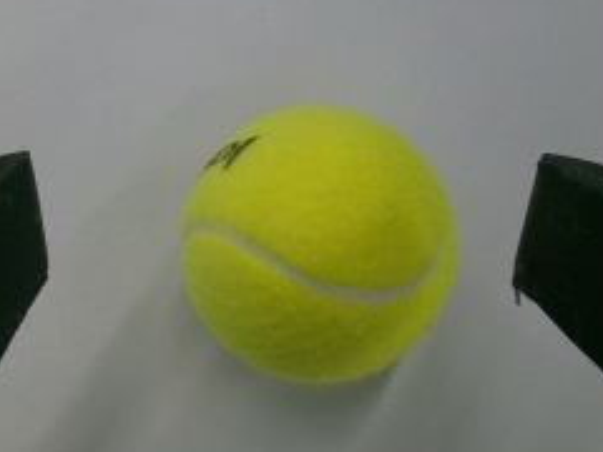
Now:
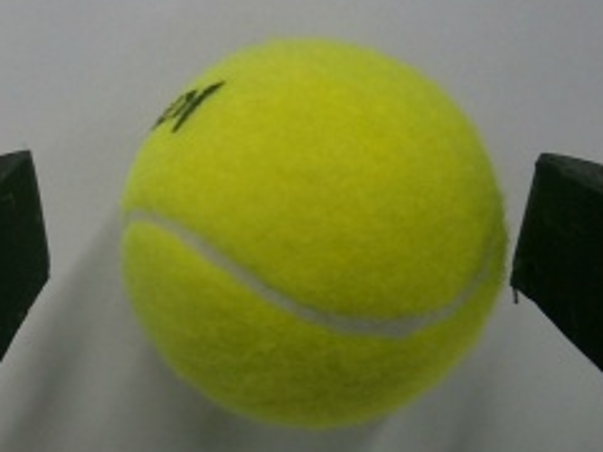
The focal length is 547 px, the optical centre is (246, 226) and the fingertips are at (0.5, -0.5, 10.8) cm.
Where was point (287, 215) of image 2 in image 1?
[302, 221]
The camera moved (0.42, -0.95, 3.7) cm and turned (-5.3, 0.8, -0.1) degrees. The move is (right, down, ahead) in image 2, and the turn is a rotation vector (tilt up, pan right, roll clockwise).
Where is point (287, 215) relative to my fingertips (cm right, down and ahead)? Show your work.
In image 1: (302, 221)
Lens distortion: small
Corrected for the turn = (302, 221) rotated by (5.3, -0.8, 0.1) degrees = (295, 170)
Disparity in y = 170 − 215 = -45 px
Pixels from centre = 170 − 226 = -56 px
Depth = (focal length × move down − pixels from centre × move ahead) ÷ disparity = (547 × (-0.95) − (-56) × 3.7) ÷ (-45) = (-519.65 − (-207.2)) ÷ (-45) = -312.45 ÷ (-45) = 6.9 cm
Right of the camera = (x − centre x) × depth ÷ focal length = (287 − 246) × 6.9 ÷ 547 = 0.5 cm
Down from the camera = (y − centre y) × depth ÷ focal length = (215 − 226) × 6.9 ÷ 547 = -0.1 cm
From the fingertips = (right, down, depth) − fingertips = (0.5, -0.1, 6.9) − (0.5, -0.5, 10.8) = (0.0, 0.4, -3.9) cm
Between the fingers? maybe
